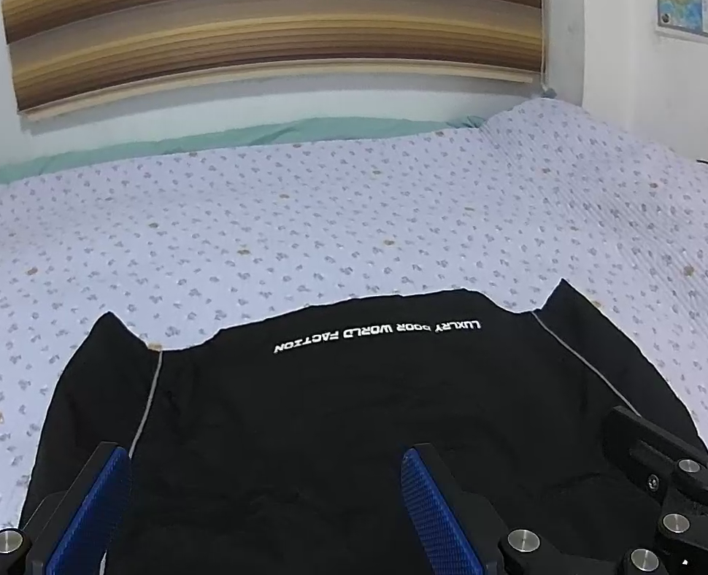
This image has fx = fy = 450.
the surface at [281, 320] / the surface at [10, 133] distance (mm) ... 1048
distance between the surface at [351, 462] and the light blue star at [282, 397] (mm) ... not in the image
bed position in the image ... [60, 283]
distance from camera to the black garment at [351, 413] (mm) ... 292
